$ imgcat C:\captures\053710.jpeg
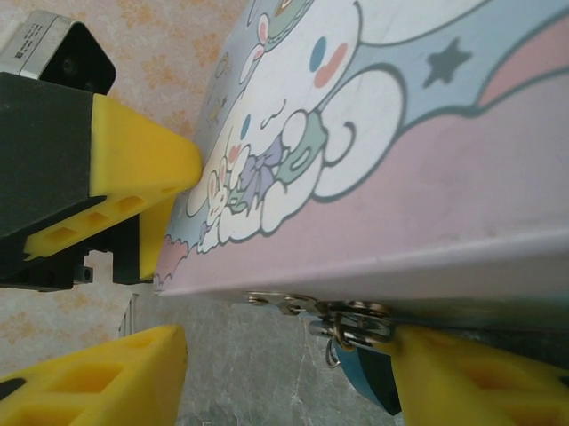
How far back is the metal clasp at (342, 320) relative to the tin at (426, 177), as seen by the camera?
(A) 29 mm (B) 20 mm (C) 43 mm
C
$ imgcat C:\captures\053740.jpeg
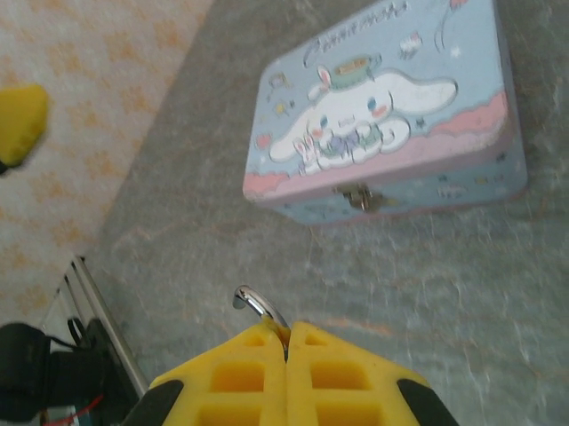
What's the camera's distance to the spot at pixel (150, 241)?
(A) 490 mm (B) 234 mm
A
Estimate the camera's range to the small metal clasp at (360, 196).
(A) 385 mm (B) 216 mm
B
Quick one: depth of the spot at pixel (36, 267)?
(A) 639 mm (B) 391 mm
A
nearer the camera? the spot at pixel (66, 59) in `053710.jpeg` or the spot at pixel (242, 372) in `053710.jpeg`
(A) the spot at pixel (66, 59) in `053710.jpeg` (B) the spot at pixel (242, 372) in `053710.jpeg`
A
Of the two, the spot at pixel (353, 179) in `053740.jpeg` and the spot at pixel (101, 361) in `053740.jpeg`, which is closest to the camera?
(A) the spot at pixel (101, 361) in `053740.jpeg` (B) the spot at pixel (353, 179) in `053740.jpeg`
B
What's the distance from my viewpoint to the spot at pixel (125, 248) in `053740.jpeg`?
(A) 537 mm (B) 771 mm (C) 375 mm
A
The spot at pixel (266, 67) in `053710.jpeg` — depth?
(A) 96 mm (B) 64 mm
A
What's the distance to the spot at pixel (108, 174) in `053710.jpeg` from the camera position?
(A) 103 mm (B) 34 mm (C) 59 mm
A
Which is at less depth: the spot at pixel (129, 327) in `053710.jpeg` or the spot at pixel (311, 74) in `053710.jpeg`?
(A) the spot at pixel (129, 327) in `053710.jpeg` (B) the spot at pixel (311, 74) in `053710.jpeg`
B
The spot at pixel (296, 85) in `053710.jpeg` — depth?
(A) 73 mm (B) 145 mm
A
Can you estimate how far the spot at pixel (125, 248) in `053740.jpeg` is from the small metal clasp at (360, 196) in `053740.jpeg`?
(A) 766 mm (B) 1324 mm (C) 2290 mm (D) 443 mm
D
